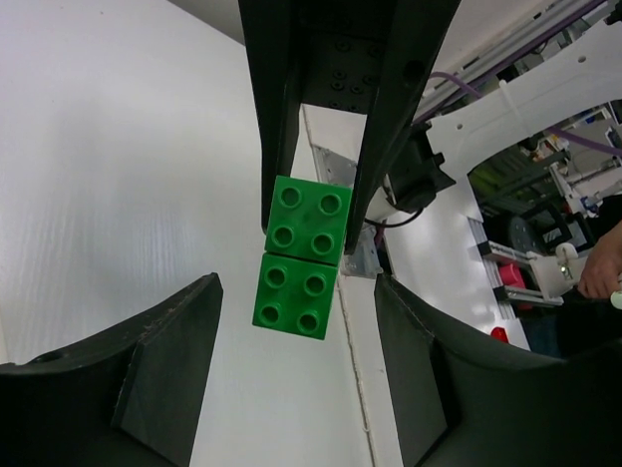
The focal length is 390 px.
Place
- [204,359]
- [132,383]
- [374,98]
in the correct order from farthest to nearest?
[374,98], [204,359], [132,383]

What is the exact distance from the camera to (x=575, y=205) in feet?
7.248

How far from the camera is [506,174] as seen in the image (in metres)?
3.854

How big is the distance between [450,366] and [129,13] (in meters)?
0.503

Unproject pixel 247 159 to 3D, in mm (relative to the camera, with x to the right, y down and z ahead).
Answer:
(-76, -89, 470)

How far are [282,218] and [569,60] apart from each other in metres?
0.358

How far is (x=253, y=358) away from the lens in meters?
0.365

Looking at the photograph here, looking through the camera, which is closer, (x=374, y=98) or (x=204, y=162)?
(x=374, y=98)

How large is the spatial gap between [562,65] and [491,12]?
1.241 ft

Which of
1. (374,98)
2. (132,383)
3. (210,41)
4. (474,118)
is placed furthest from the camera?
(210,41)

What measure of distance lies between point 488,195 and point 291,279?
11.366ft

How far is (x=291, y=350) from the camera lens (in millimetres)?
399

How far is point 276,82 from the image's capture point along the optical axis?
154 millimetres

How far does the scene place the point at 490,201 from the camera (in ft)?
9.990

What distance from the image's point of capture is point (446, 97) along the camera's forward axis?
717 millimetres

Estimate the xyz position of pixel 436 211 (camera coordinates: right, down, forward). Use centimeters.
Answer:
(25.8, -4.6, 80.3)

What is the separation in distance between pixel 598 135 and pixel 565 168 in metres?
0.321

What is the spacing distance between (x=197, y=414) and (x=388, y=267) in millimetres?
487

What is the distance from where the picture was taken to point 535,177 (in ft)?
9.403

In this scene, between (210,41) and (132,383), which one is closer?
(132,383)

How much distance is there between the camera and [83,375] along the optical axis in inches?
2.45

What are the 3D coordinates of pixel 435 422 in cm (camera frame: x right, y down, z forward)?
(2.5, 3.9, 7.9)

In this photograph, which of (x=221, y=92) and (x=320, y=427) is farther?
(x=221, y=92)
